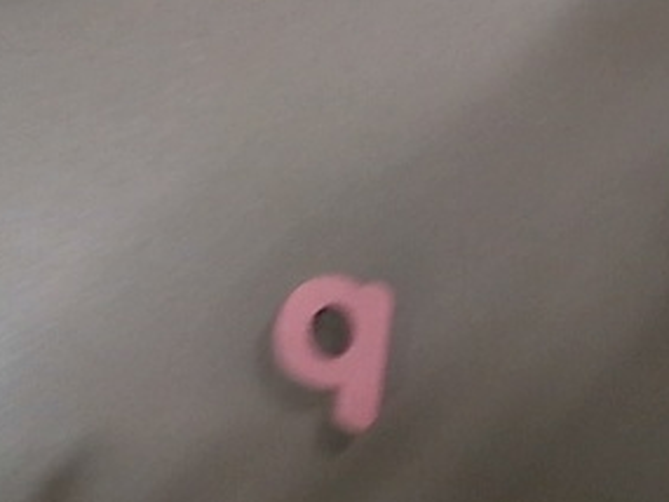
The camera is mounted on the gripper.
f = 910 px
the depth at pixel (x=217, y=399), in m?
0.208m
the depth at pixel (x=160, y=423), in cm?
20.5cm
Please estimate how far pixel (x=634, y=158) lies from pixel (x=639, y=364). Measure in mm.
52mm
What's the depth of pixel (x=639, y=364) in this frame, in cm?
22.9cm
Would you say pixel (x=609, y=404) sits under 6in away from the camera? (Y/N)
N
